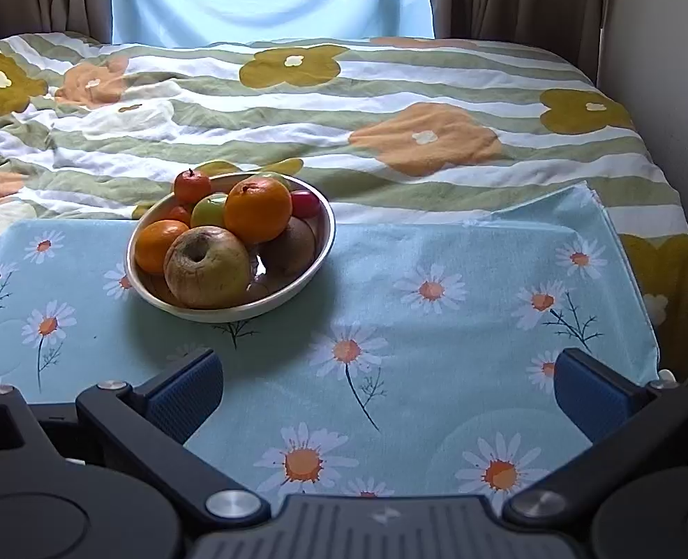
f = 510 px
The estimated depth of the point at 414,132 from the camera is 98.5 cm.
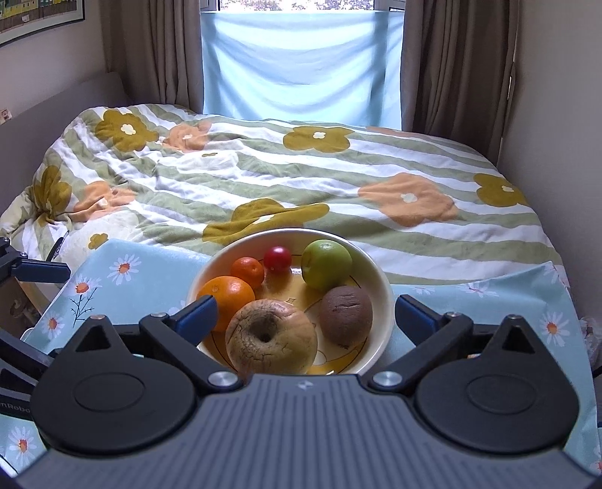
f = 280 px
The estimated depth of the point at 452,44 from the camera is 93.3 cm.
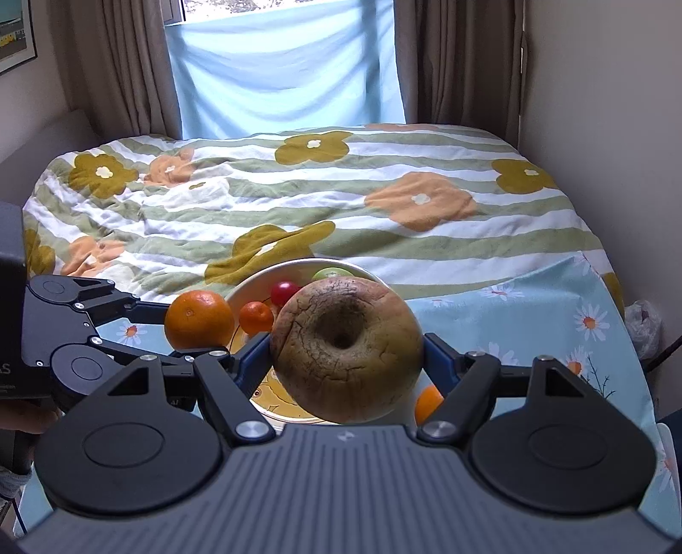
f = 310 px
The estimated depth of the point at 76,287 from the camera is 16.8 cm.
